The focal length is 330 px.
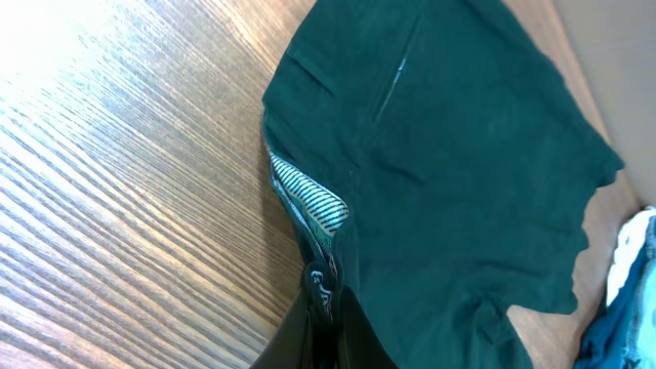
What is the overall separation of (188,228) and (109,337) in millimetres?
79

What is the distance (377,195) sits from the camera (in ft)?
0.95

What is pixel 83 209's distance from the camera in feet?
0.63

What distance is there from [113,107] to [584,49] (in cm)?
58.5

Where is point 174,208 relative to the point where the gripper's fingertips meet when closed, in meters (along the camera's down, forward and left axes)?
(-0.018, 0.122, 0.100)

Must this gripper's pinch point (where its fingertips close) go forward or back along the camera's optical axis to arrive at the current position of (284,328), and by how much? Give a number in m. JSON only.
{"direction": "back", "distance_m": 0.026}

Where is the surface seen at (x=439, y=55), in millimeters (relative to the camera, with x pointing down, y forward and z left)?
(-128, 327, -109)

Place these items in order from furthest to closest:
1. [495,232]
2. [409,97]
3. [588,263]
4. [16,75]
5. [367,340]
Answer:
[588,263] > [495,232] > [409,97] > [16,75] > [367,340]

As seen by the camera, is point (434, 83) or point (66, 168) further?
point (434, 83)

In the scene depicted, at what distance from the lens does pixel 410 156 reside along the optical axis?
1.014ft

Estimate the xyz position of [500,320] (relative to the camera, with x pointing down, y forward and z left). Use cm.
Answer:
(15.1, 36.8, -19.2)

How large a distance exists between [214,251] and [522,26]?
41.5cm

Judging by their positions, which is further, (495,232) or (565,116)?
(565,116)

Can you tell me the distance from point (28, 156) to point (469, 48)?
0.38 meters

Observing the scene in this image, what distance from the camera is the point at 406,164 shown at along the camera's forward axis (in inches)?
12.08

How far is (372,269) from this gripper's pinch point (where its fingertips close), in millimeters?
196

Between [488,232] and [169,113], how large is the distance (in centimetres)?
33.6

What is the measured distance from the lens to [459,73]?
0.34 m

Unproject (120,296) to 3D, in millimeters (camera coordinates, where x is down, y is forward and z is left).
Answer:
(69, 204, 129)

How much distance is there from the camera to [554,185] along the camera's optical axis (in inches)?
17.26

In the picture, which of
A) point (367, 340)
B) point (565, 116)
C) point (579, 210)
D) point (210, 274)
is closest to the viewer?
point (367, 340)

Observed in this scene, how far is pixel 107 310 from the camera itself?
20.1 cm

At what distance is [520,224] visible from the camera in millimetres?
400

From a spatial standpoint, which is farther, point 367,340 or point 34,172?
point 34,172

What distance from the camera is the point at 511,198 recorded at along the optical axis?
0.39 meters

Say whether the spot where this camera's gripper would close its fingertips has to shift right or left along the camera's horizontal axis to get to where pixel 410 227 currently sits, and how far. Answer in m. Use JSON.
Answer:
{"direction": "right", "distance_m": 0.077}

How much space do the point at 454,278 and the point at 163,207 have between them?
27.7 centimetres
